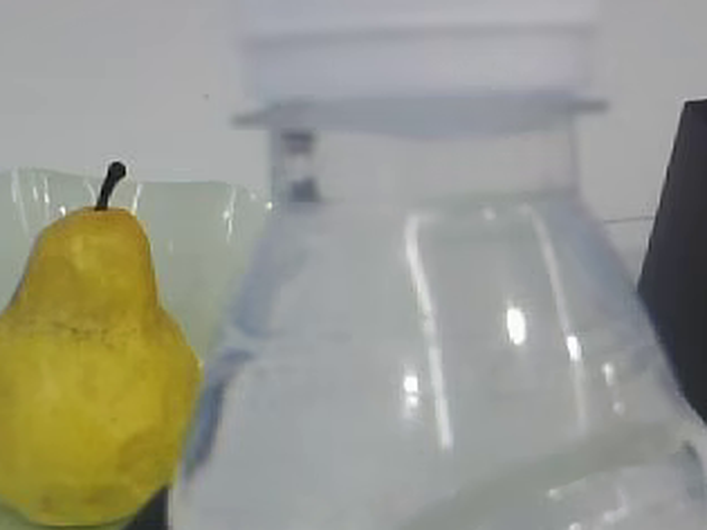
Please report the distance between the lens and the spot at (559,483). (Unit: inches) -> 3.6 inches from the camera.
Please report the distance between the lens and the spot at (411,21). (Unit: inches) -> 3.5 inches from the camera.
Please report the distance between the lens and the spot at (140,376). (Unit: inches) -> 12.4 inches from the camera.
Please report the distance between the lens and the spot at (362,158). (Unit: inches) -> 3.6 inches from the camera.
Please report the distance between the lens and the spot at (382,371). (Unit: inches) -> 3.5 inches from the camera.
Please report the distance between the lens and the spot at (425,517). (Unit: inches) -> 3.4 inches from the camera.
